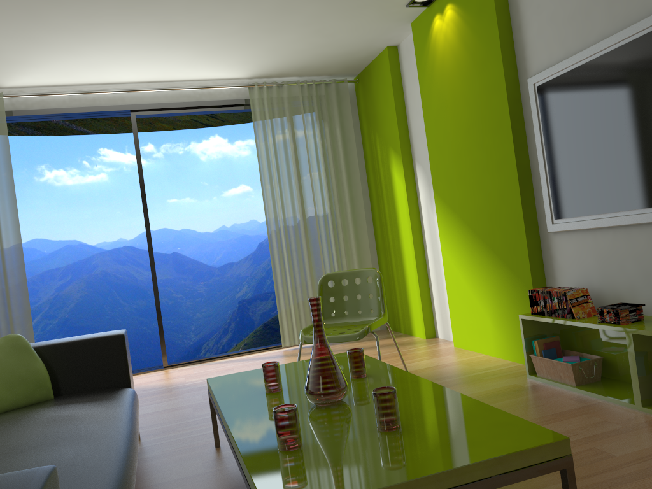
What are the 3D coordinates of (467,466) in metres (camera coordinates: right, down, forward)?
(0.35, 0.55, 1.40)

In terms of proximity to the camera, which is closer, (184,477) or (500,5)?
(184,477)

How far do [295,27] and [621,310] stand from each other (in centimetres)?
305

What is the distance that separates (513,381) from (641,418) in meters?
0.89

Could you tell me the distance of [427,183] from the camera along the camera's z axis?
485 cm

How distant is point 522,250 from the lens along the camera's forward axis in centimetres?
355

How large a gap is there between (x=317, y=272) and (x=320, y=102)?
1.71 metres

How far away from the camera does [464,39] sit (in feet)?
12.7

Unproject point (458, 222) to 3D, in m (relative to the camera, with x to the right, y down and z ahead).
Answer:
(0.99, -0.17, 4.25)

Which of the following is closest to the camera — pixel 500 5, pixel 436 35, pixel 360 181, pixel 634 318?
pixel 634 318

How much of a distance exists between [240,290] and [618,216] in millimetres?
9316

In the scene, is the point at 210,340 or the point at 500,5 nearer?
the point at 500,5

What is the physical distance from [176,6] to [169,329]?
27.6 ft

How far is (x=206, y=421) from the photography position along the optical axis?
11.0 feet

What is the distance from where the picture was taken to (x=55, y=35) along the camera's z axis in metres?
3.93

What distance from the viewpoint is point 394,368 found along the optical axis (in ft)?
8.33

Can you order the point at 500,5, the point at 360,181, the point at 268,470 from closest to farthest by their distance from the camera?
the point at 268,470 → the point at 500,5 → the point at 360,181

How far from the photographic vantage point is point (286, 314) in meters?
5.43

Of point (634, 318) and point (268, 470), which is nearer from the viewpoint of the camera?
point (268, 470)

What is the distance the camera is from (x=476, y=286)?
412 centimetres

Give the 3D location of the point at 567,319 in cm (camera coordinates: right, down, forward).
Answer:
(129, 40, 301)

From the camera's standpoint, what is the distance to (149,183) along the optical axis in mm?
11213

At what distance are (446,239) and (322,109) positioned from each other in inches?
80.8
